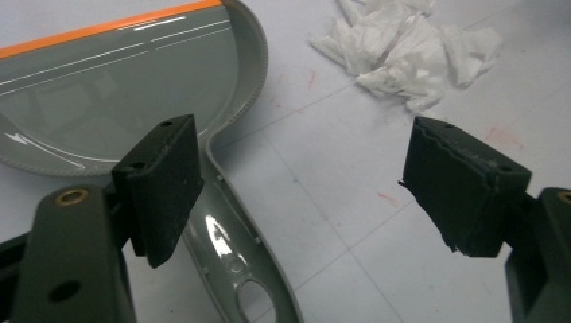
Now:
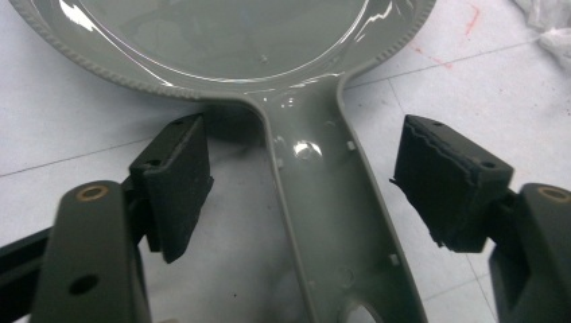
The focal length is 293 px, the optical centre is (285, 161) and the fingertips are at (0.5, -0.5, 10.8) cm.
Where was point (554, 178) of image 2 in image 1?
[386, 167]
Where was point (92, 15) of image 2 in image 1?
[27, 137]
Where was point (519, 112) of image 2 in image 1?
[354, 130]
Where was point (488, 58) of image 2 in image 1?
[327, 100]
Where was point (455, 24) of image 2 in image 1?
[300, 84]
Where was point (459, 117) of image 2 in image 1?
[315, 143]
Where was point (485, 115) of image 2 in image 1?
[332, 137]
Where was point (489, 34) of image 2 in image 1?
[324, 85]
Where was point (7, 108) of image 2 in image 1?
out of view
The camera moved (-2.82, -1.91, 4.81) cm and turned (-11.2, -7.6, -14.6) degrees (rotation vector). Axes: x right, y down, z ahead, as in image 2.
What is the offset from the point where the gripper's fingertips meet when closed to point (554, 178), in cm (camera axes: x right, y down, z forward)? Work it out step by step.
Same point in image 1: (386, 167)
Lens distortion: small
Corrected for the turn = (386, 167) rotated by (11.2, 7.6, 14.6) degrees = (435, 141)
Shift in x = 435 - 554 = -119 px
Pixels from centre = 435 - 285 = 150 px
Depth = (focal length * move right - pixels from centre * move ahead) / shift = (293 * (-2.82) - 150 * 4.81) / (-119) = (-826.26 - 721.5) / (-119) = -1547.76 / (-119) = 13.0 cm
Right of the camera = (x - centre x) * depth / focal length = (554 - 285) * 13.0 / 293 = 11.9 cm
Down from the camera = (y - centre y) * depth / focal length = (178 - 161) * 13.0 / 293 = 0.8 cm
From the fingertips = (right, down, depth) - fingertips = (11.9, 0.8, 13.0) - (0.5, -0.5, 10.8) = (11.4, 1.3, 2.2) cm
Between the fingers? no
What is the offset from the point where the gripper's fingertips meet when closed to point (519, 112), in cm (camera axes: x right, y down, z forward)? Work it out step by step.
Same point in image 1: (354, 130)
Lens distortion: small
Corrected for the turn = (354, 130) rotated by (11.2, 7.6, 14.6) degrees = (413, 93)
Shift in x = 413 - 519 = -106 px
Pixels from centre = 413 - 285 = 128 px
Depth = (focal length * move right - pixels from centre * move ahead) / shift = (293 * (-2.82) - 128 * 4.81) / (-106) = (-826.26 - 615.68) / (-106) = -1441.94 / (-106) = 13.6 cm
Right of the camera = (x - centre x) * depth / focal length = (519 - 285) * 13.6 / 293 = 10.9 cm
Down from the camera = (y - centre y) * depth / focal length = (112 - 161) * 13.6 / 293 = -2.3 cm
From the fingertips = (right, down, depth) - fingertips = (10.9, -2.3, 13.6) - (0.5, -0.5, 10.8) = (10.4, -1.8, 2.8) cm
Between the fingers? no
